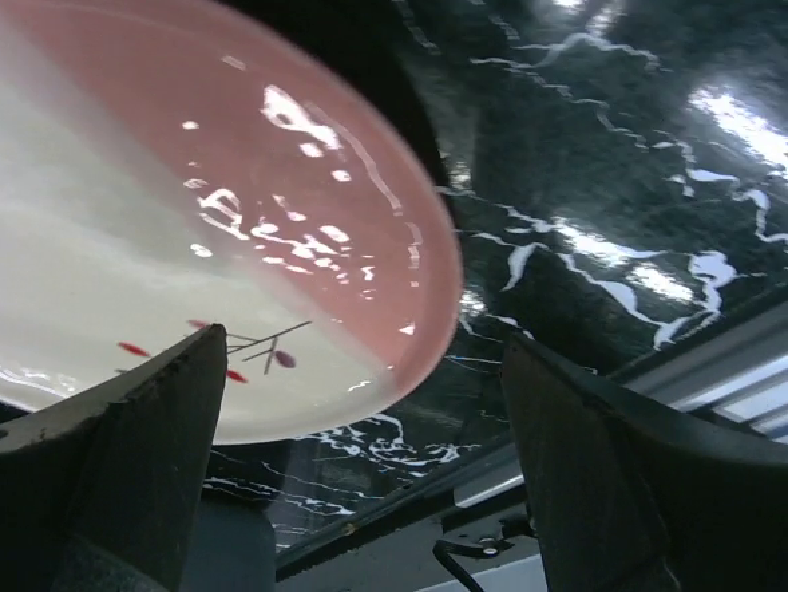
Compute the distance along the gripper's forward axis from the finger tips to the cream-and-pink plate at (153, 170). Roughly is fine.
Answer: 37mm
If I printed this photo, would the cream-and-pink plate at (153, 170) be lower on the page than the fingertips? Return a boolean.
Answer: false
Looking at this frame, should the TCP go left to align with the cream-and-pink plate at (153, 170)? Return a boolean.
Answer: true
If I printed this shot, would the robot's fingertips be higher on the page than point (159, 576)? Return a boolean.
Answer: true
